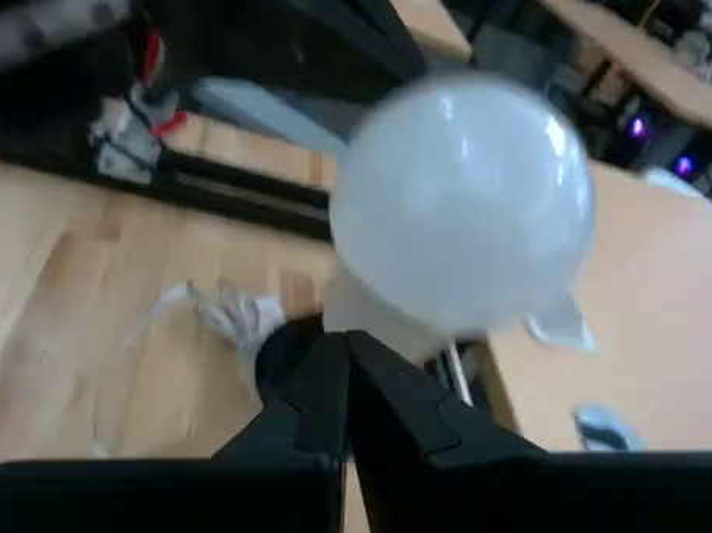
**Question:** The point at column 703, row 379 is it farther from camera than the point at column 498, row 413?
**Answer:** Yes.

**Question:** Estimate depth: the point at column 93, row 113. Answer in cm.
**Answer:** 15.2

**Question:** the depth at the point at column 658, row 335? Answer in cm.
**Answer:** 68.2

